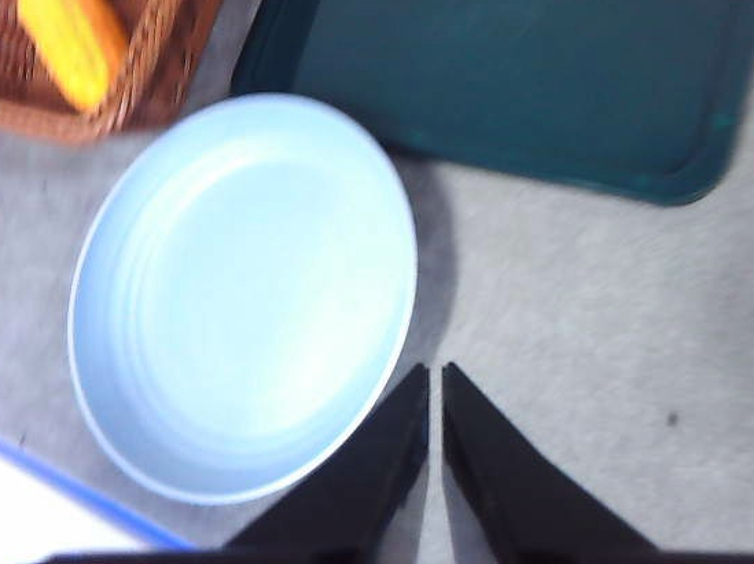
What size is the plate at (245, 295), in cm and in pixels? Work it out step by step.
Real size ≈ 19.3 cm
Edges: (147, 487), (335, 110)
Size in pixels = sqrt((335 - 147)^2 + (487 - 110)^2) = 421 px
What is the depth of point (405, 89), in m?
0.322
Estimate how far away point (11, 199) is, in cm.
41.0
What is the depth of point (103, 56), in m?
0.338
